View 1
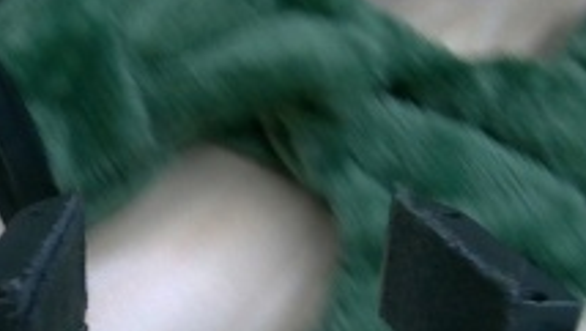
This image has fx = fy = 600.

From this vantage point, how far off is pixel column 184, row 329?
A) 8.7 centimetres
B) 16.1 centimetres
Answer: B) 16.1 centimetres
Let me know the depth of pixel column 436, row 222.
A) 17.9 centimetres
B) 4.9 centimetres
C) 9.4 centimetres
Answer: C) 9.4 centimetres
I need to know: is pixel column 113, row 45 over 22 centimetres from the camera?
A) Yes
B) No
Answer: B) No
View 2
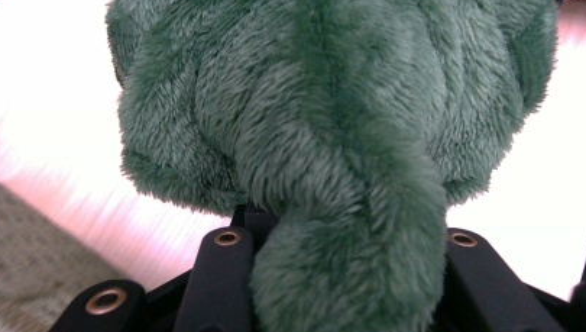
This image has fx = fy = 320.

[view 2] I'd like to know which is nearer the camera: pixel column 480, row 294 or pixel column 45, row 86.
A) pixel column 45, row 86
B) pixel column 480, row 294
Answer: B) pixel column 480, row 294
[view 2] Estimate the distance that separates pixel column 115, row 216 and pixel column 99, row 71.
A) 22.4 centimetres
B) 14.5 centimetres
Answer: B) 14.5 centimetres
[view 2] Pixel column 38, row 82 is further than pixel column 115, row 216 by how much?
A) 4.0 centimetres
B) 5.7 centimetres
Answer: A) 4.0 centimetres
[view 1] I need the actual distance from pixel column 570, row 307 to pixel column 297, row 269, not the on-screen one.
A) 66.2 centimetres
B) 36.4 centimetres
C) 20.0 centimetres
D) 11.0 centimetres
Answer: D) 11.0 centimetres
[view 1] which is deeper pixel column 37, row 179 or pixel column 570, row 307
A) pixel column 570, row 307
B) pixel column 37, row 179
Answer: B) pixel column 37, row 179
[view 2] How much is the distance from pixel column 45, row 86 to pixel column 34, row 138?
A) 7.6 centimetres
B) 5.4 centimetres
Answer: B) 5.4 centimetres
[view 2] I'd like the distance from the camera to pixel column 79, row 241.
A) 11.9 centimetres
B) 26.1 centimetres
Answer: B) 26.1 centimetres
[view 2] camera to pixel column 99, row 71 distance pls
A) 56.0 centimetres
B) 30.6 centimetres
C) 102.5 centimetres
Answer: B) 30.6 centimetres
